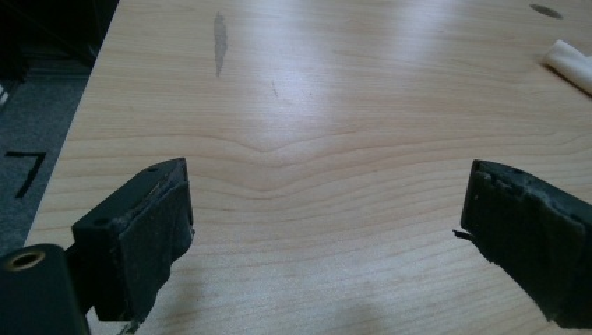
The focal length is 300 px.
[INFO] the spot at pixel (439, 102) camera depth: 22 centimetres
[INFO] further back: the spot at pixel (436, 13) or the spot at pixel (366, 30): the spot at pixel (436, 13)
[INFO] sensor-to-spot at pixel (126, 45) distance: 19 centimetres
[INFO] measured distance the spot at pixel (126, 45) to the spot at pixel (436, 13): 33 centimetres
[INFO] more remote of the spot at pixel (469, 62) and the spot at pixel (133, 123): the spot at pixel (469, 62)
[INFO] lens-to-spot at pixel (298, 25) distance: 26 centimetres
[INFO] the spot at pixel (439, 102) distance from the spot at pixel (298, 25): 13 centimetres
